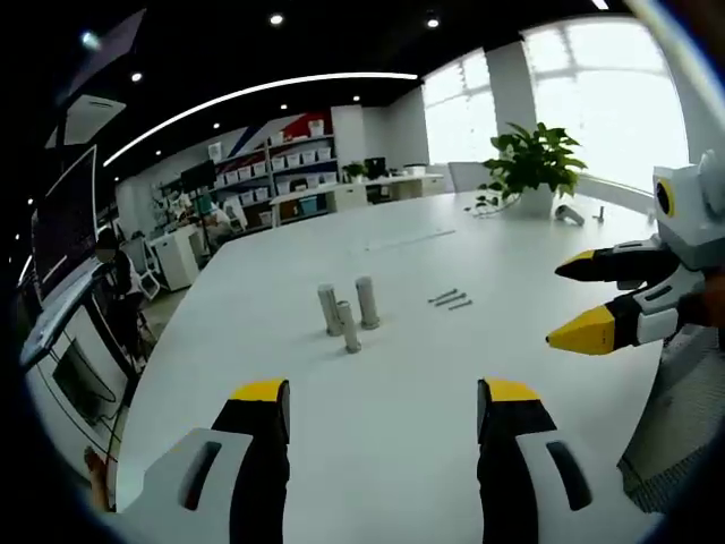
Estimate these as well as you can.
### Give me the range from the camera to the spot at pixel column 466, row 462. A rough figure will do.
13 centimetres.

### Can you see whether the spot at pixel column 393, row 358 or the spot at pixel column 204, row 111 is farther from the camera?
The spot at pixel column 204, row 111.

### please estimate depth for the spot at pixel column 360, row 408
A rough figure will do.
19 centimetres.

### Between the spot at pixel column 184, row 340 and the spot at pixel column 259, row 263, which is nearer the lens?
The spot at pixel column 184, row 340.

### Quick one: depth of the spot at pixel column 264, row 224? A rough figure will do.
454 centimetres.

